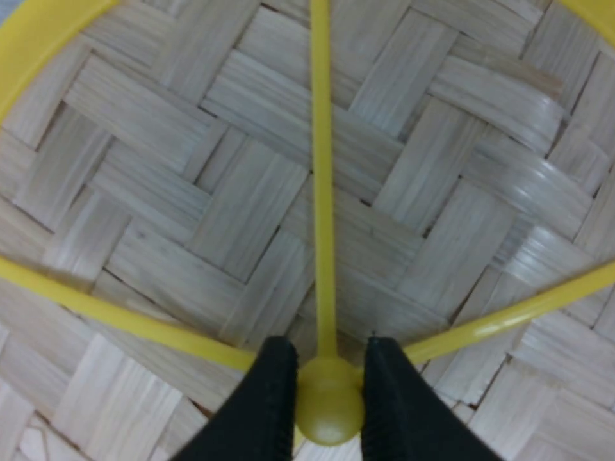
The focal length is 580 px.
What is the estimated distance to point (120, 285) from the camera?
13.0 centimetres

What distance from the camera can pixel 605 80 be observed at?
0.414 ft

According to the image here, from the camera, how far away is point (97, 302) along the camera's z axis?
0.427 feet

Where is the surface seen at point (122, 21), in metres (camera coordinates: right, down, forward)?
(-0.041, -0.046, 0.130)

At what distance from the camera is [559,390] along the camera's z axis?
12.3 centimetres

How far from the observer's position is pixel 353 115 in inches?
4.95

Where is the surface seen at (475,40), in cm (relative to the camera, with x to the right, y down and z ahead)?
(3.6, -4.1, 12.6)

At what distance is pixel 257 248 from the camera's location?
0.126 meters

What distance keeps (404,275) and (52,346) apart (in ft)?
0.266

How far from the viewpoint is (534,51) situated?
12.6 cm

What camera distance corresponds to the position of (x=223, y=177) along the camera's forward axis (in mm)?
126

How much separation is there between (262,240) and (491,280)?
0.050m

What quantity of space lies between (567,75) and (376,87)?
41 mm

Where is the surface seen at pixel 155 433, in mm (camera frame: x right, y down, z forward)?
(-34, 45, 129)

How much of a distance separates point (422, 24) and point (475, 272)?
55 millimetres

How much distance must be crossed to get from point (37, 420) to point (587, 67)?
146mm

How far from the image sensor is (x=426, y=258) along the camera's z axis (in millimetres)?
124

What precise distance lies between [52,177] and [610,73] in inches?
4.95
